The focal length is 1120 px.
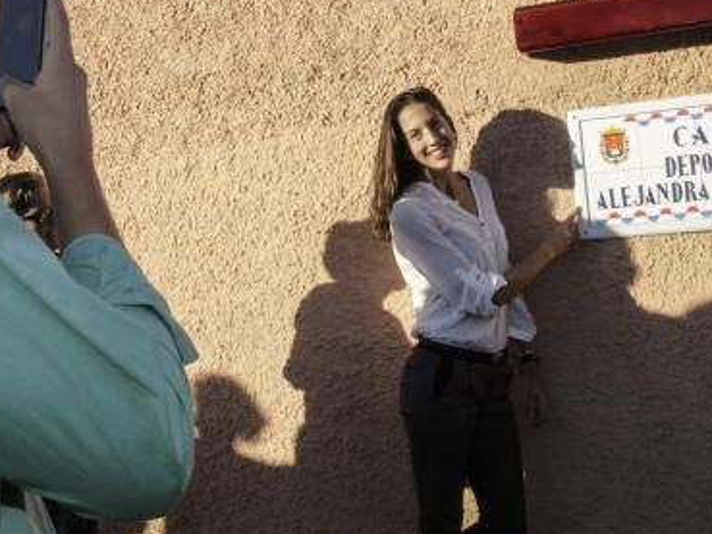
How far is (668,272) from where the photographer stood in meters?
3.69

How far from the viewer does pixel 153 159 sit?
4483mm

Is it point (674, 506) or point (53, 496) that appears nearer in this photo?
point (53, 496)

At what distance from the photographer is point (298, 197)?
4.20m

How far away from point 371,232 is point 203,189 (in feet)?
2.57

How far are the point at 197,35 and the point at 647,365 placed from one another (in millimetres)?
2069

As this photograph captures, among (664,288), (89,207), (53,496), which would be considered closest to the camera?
(53,496)

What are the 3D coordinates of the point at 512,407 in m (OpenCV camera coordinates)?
(0.50, 0.46, 3.76)

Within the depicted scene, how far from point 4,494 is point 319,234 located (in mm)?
3149

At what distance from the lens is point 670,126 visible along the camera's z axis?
3624 millimetres

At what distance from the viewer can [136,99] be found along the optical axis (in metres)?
4.50

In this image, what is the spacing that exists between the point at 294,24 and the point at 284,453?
163 cm

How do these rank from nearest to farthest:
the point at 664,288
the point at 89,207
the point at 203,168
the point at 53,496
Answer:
the point at 53,496
the point at 89,207
the point at 664,288
the point at 203,168

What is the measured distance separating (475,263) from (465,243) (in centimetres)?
7

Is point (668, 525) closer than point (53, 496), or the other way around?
point (53, 496)

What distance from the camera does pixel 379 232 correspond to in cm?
387

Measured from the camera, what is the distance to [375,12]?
4.02 m

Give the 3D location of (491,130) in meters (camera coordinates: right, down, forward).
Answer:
(0.45, -0.47, 3.88)

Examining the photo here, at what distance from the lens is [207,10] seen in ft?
14.1

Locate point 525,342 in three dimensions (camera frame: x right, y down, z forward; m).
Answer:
(0.55, 0.24, 3.78)

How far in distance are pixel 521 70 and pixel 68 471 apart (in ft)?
10.4

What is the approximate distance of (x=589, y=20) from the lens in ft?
11.8

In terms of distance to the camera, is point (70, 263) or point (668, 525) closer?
point (70, 263)
